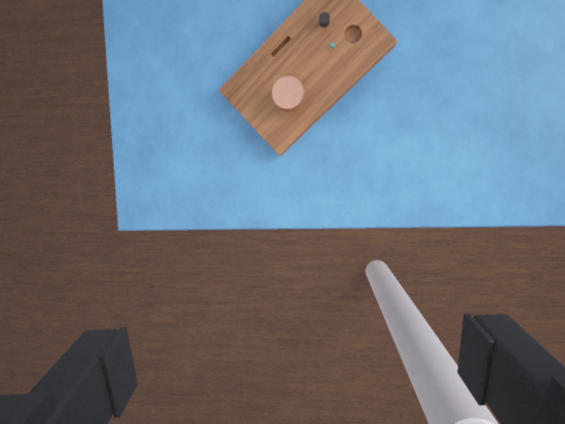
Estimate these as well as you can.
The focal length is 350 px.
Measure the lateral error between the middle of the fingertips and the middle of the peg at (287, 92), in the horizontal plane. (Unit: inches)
about 6.7 in
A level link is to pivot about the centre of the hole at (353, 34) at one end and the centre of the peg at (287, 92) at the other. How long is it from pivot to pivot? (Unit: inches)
about 4.4 in
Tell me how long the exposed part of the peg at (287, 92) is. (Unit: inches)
about 1.0 in
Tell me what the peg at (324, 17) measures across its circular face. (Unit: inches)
about 0.5 in
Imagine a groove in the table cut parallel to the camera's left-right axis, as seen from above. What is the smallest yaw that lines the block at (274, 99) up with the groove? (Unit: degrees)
about 43°
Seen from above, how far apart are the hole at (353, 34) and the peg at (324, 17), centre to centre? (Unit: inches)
about 1.6 in
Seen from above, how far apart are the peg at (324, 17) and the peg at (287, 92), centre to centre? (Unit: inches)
about 4.0 in
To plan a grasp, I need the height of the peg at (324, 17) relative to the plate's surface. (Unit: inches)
about 0.5 in
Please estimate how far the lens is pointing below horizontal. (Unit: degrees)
about 81°
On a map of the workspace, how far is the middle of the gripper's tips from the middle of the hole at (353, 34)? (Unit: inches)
about 9.6 in
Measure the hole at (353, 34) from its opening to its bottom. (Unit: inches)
about 0.3 in
